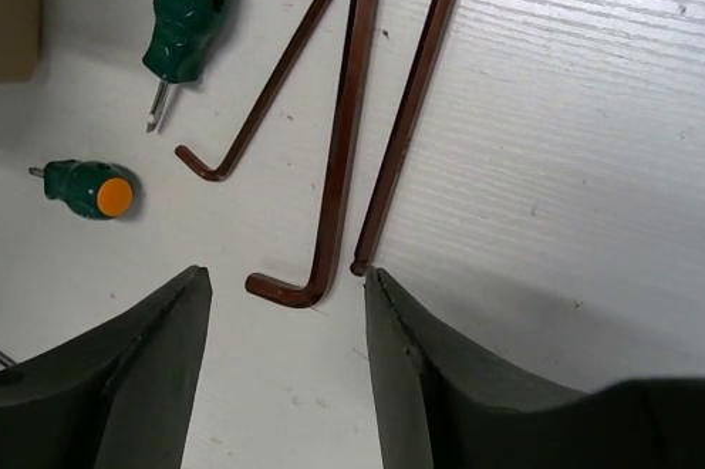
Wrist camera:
Of the screwdrivers and the keys, which sits deeper in the scene? Tell me briefly.
Answer: It would be the screwdrivers.
Would you mind estimating how wide the screwdrivers is? Roughly is fine. Tell me briefly.
Answer: 3 cm wide.
How far off is the keys at [346, 125] from the screwdrivers at [83, 188]? Roughly is fine. Tell me briefly.
Answer: I'd say 16 cm.
